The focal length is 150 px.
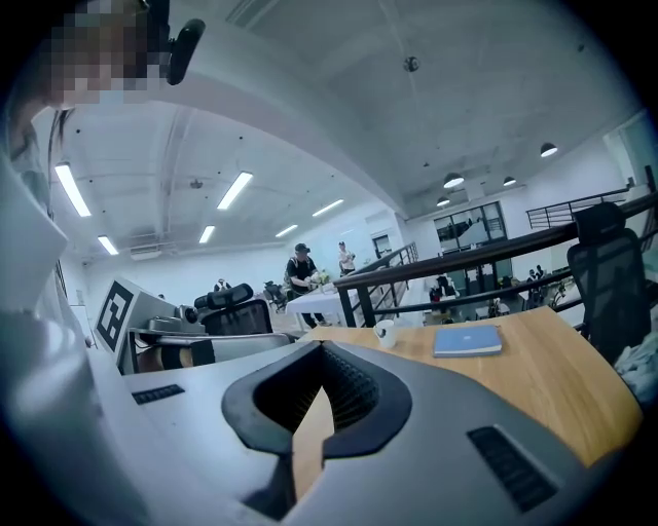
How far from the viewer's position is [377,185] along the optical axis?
7.827 ft

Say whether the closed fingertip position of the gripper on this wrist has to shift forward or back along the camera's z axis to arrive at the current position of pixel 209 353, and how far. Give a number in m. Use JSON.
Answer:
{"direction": "back", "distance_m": 0.021}

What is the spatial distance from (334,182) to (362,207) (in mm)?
1292

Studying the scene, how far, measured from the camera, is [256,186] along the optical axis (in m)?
3.621

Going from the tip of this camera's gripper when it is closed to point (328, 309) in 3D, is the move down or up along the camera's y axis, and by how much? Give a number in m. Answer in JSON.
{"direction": "down", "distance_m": 0.451}

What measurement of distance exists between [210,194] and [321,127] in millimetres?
3578

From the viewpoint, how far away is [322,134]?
1097 millimetres

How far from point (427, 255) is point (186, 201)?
8.127 meters

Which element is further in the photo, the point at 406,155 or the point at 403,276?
the point at 406,155

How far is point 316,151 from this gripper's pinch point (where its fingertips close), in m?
1.604

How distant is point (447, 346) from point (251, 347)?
1.875 ft

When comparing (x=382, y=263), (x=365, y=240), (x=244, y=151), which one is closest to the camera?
(x=382, y=263)

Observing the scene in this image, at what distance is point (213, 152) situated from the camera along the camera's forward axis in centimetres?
209.6

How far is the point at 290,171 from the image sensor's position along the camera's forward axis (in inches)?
136.26

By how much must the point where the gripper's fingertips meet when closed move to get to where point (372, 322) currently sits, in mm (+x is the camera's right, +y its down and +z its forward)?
(292, 313, 809)

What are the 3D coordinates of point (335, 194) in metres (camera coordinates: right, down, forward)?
(0.299, -2.383, 5.099)

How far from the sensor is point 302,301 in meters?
1.926

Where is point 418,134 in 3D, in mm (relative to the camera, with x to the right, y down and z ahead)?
(1935, -2730, 2418)

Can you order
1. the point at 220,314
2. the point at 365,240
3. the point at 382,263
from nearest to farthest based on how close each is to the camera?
the point at 220,314 < the point at 382,263 < the point at 365,240

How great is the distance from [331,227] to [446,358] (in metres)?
5.492

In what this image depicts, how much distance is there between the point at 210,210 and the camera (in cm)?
377.8

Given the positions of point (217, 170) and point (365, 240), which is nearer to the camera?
point (217, 170)

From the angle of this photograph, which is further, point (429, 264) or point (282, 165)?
point (282, 165)

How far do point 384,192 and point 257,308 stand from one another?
289.0 cm

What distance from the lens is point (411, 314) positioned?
1996 mm

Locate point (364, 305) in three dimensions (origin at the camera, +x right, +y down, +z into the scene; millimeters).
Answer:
(231, 260, 926)

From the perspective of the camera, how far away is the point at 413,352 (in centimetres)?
45.9
